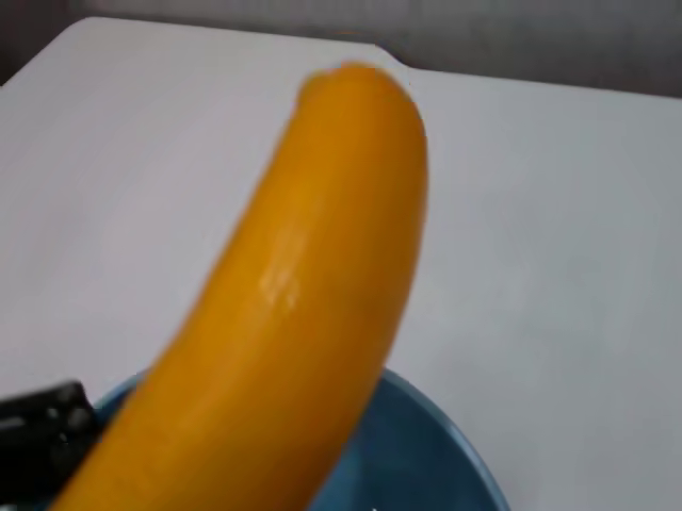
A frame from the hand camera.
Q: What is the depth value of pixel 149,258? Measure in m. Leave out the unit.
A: 0.455
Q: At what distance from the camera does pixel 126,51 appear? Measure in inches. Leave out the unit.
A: 25.1
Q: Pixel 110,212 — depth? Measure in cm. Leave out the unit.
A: 49.3
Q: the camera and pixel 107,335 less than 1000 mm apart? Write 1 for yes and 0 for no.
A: 1
